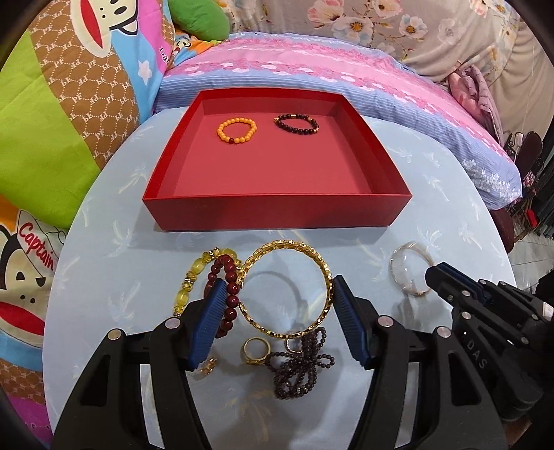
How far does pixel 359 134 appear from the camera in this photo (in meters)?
0.256

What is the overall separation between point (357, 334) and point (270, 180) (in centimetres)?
19.2

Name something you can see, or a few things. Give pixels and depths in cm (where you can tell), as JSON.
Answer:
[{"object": "red bead bracelet", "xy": [230, 294]}, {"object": "gold ring", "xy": [255, 350]}, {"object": "gold chain-link bangle", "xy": [287, 289]}, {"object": "dark bead bracelet", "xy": [296, 124]}, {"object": "red tray", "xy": [277, 208], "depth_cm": 16.9}, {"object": "dark bead necklace", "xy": [298, 367]}]

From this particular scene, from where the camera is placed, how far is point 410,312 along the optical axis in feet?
0.516

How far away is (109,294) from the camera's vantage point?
0.145 metres

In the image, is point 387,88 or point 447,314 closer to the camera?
point 447,314

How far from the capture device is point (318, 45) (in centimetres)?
68.5

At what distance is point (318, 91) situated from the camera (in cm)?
29.4

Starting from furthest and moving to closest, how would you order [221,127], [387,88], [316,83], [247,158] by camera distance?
[387,88] > [316,83] > [221,127] > [247,158]

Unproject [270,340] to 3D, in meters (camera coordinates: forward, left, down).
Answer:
(0.144, 0.005, 0.087)

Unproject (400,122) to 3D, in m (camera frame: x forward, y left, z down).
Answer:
(0.387, -0.281, -0.235)

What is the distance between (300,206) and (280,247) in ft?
0.166

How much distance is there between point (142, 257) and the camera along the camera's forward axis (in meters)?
0.171

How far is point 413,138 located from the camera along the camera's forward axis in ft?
1.095

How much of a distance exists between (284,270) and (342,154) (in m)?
0.184

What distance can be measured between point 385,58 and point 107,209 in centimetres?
117.2

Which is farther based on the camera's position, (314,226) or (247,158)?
(247,158)

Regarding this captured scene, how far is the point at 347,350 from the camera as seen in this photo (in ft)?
0.463
